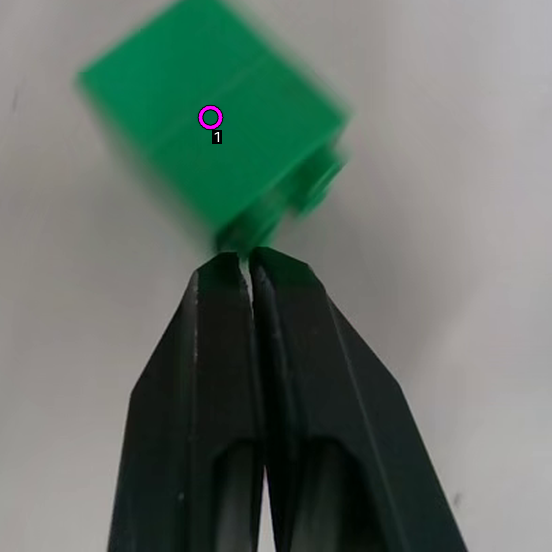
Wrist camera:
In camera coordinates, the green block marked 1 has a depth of 9.3 cm.
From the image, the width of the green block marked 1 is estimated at 3.1 cm.
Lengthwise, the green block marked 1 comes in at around 4.8 cm.
